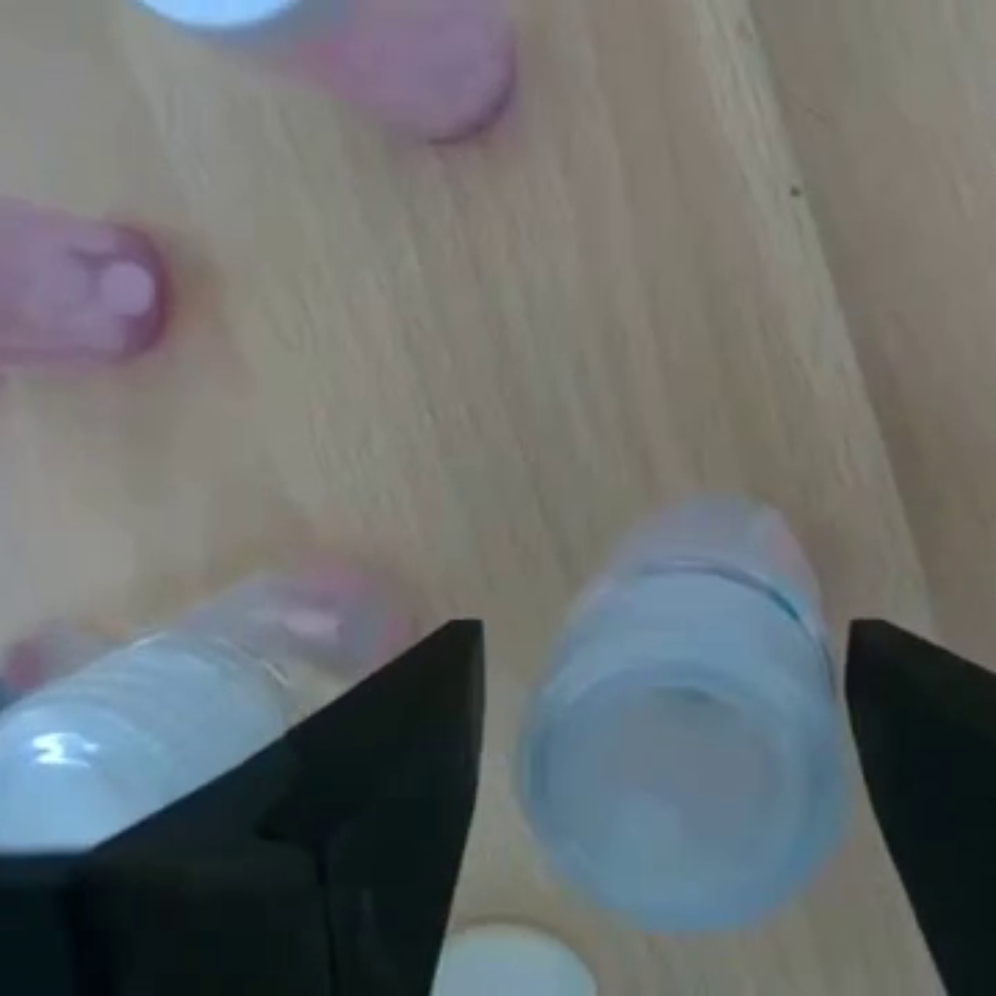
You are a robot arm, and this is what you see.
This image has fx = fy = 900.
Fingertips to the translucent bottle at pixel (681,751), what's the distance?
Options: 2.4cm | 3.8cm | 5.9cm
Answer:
2.4cm
